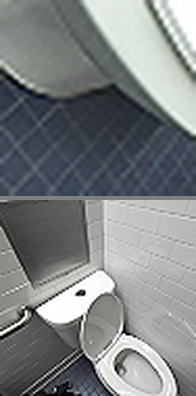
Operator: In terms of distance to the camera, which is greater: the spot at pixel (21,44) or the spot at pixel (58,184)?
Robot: the spot at pixel (58,184)
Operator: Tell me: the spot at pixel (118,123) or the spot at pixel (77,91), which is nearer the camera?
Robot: the spot at pixel (77,91)
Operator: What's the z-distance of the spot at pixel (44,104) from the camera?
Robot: 68.1 cm
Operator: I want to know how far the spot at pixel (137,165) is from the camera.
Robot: 79.1 cm
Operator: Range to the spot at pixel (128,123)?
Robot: 78.3 cm
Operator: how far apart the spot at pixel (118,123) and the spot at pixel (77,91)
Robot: 14.9 cm
